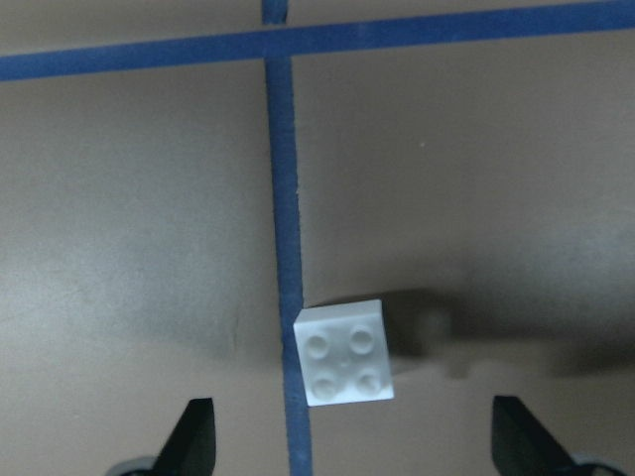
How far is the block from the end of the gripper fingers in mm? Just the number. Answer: 23
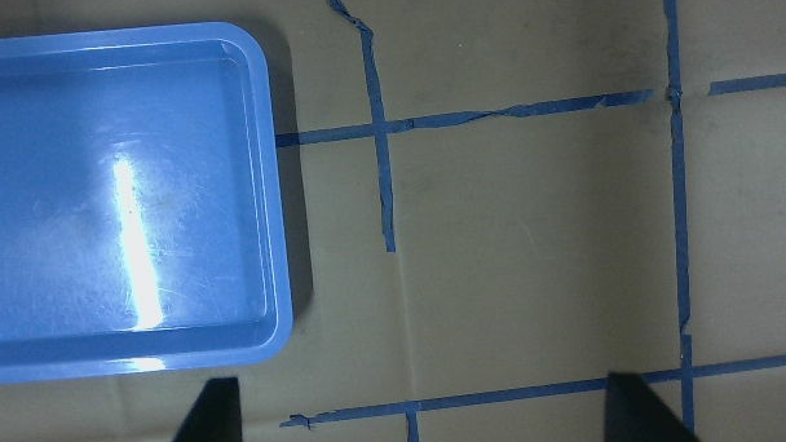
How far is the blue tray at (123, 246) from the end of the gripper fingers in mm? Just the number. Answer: 395
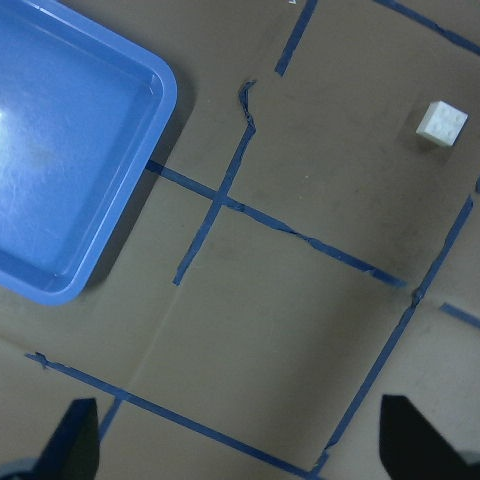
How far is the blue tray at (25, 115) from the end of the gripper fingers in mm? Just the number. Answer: 398
